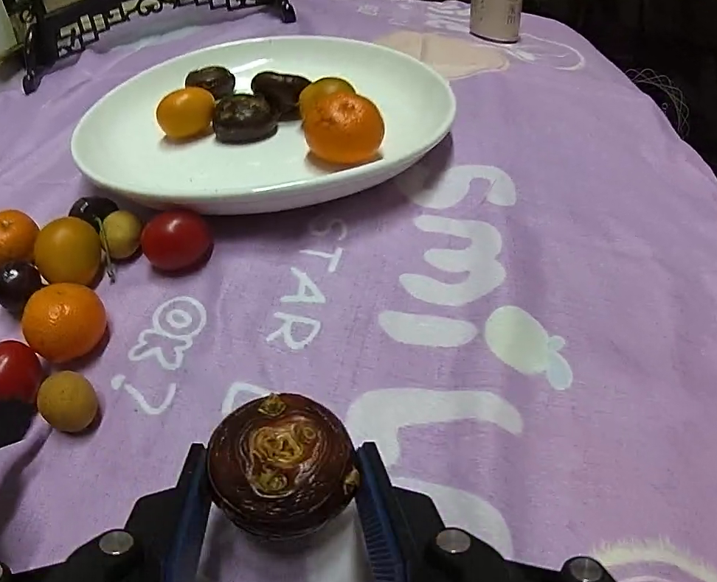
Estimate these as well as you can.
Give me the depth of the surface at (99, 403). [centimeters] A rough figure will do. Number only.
16
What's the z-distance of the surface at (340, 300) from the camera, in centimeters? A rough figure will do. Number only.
19
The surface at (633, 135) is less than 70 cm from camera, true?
yes
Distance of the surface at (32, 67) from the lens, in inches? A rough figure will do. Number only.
18
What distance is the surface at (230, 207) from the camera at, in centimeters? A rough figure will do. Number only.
20
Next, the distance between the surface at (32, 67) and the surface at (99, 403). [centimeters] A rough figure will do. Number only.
59
